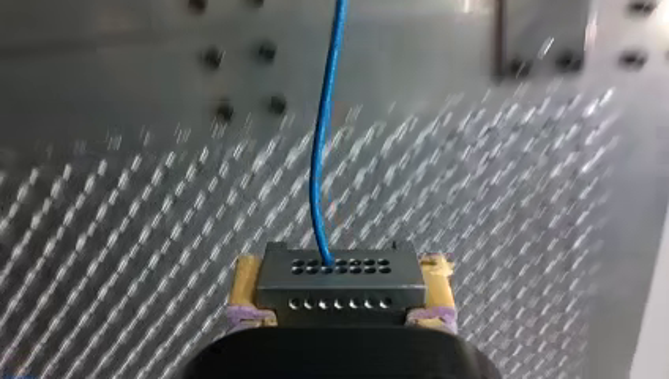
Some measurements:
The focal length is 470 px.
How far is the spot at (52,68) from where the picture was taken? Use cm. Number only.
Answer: 25.5
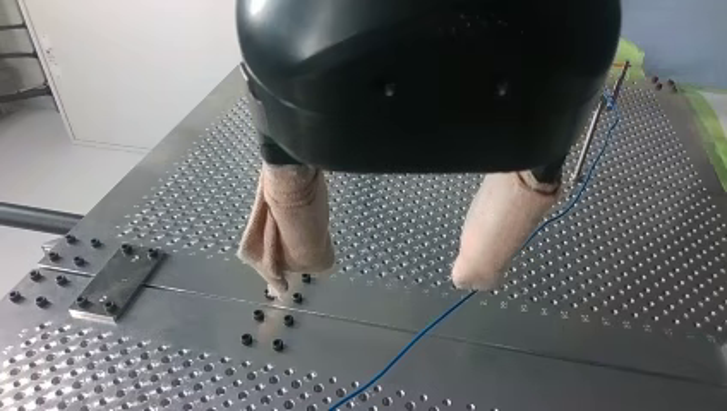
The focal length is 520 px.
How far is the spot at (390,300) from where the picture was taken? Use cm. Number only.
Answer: 54.3
